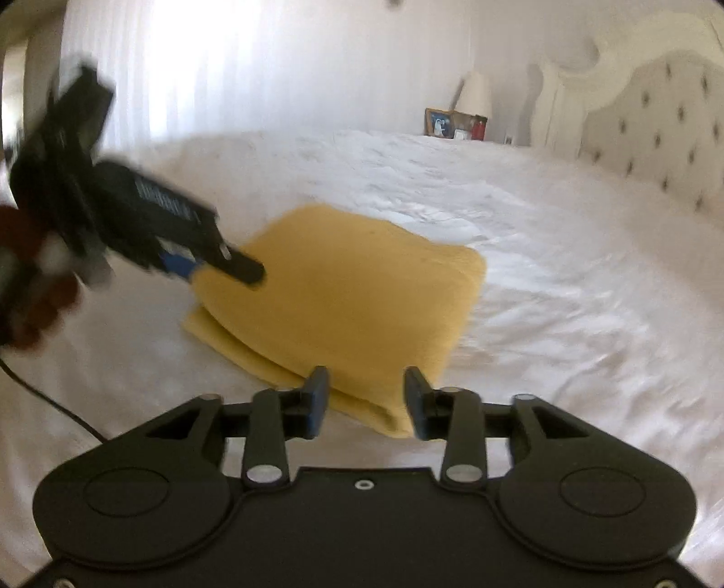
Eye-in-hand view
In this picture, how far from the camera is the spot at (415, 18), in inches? about 49.6 inches
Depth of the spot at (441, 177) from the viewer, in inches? about 25.0 inches
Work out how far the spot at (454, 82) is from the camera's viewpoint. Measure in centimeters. about 155.2 centimeters
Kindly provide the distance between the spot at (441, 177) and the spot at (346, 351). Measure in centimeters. about 53.5 centimeters
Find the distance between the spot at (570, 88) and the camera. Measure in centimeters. about 104.9 centimeters
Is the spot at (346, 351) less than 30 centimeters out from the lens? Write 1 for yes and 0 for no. 1
